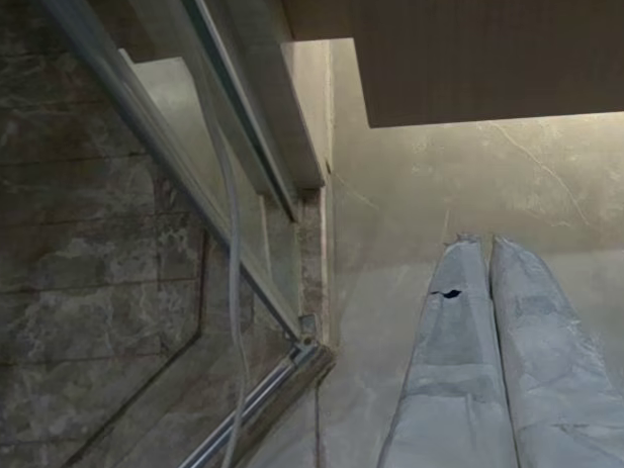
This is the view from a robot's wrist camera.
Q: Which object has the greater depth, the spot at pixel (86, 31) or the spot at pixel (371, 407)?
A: the spot at pixel (371, 407)
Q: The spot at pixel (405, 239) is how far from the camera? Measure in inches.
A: 28.5 inches
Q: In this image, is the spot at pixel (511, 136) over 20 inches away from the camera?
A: yep
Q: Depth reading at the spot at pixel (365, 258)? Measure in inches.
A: 28.4 inches
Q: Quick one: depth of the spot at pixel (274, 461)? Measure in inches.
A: 24.8 inches
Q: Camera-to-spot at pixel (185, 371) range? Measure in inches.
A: 26.0 inches
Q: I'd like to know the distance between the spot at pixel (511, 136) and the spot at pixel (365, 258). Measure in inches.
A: 9.1 inches
